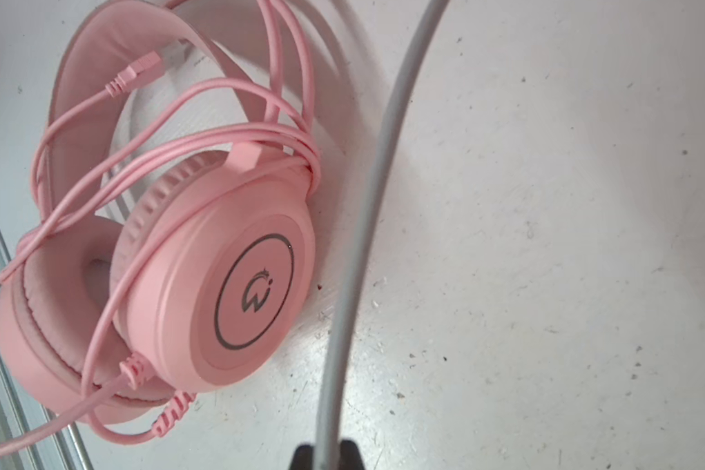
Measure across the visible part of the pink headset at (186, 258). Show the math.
Physical size ≈ 17.0 cm
Edge pixels: (32, 189), (299, 310)
Size in the image = √((299 - 32)² + (310 - 189)²) = 293 px
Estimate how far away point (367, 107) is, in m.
0.247
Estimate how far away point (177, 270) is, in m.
0.171
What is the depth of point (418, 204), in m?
0.236
